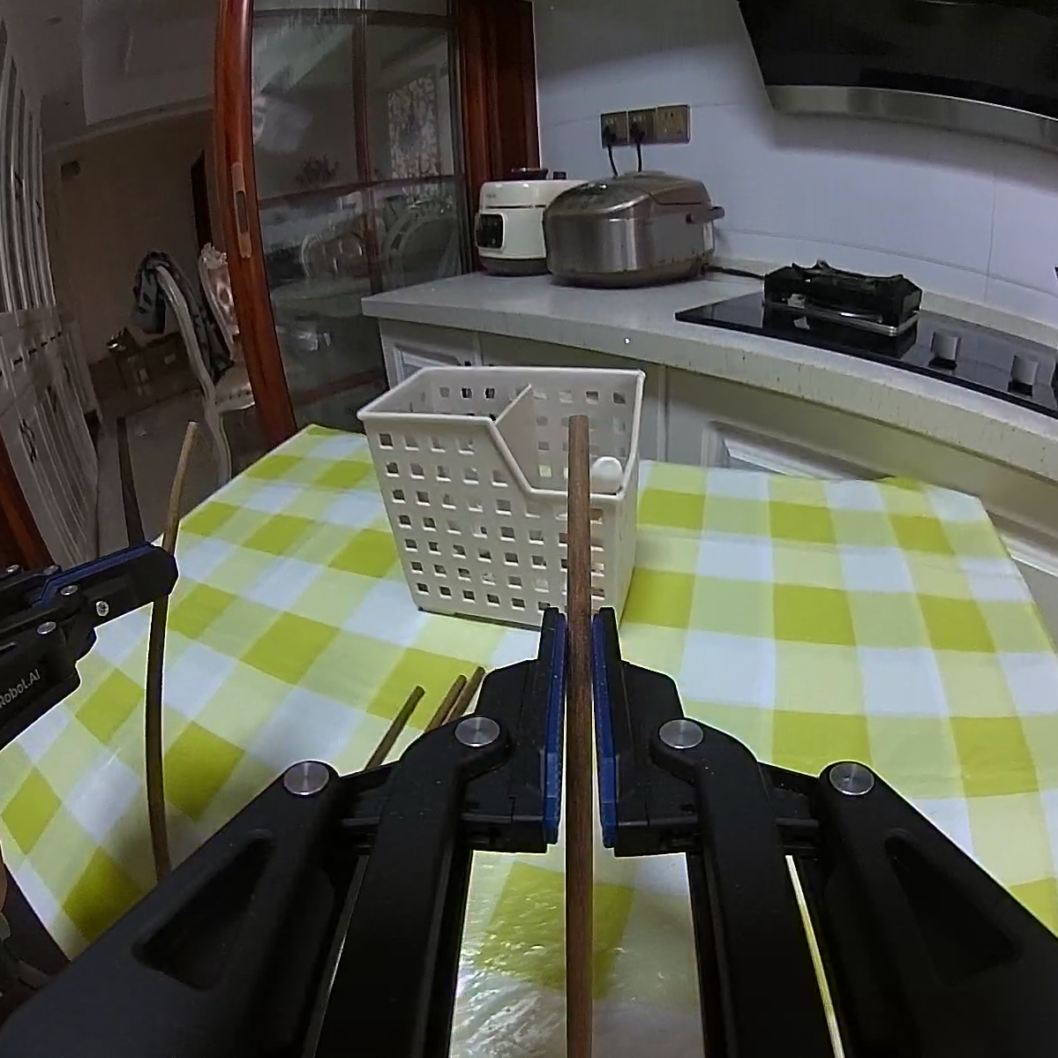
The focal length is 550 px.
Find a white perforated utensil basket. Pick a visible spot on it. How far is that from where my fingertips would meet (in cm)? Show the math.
Where the fingertips would meet: at (582, 645), depth ≈ 12.9 cm
White perforated utensil basket: at (468, 446), depth ≈ 28.3 cm
Ahead = object depth - fingertip depth = 28.3 - 12.9 = 15.4 cm
Right of the fingertips ≈ -5.9 cm
Down from the fingertips ≈ -6.2 cm
Total distance = √(ahead² + right² + down²) = √(15.4² + (-5.9)² + (-6.2)²) = 17.6 cm
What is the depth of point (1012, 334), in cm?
68.4
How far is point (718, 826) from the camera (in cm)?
6.0
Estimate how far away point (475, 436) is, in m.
0.276
